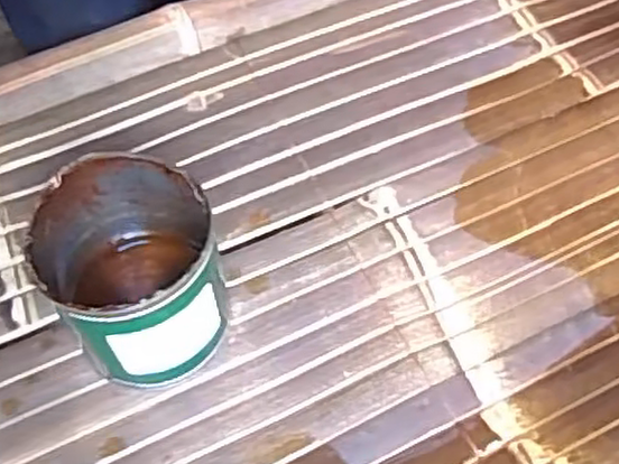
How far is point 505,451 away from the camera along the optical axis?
475 millimetres

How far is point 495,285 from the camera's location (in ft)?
1.752

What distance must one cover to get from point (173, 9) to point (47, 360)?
0.303m

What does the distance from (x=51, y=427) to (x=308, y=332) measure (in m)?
0.170

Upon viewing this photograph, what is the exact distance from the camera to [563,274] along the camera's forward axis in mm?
537

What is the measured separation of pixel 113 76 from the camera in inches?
24.45

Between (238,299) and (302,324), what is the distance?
46mm

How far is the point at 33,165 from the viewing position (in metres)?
0.580

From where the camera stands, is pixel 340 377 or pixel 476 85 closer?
pixel 340 377

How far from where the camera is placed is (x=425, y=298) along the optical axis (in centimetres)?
52.8

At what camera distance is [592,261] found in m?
0.545

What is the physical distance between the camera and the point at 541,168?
1.905 ft

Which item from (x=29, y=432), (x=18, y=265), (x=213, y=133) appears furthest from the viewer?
(x=213, y=133)

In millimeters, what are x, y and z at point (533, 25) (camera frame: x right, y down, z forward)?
(187, -173, 656)

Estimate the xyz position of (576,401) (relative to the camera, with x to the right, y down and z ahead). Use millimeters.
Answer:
(167, 106, 490)

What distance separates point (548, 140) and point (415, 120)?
0.102 m

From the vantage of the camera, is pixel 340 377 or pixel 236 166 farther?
pixel 236 166

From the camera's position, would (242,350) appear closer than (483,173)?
Yes

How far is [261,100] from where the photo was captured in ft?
2.035

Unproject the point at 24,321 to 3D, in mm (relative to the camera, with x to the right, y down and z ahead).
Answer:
(-189, 59, 521)

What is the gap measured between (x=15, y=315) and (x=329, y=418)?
0.219m

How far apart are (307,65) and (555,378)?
0.309 m

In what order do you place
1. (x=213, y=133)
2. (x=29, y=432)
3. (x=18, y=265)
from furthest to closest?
(x=213, y=133) → (x=18, y=265) → (x=29, y=432)
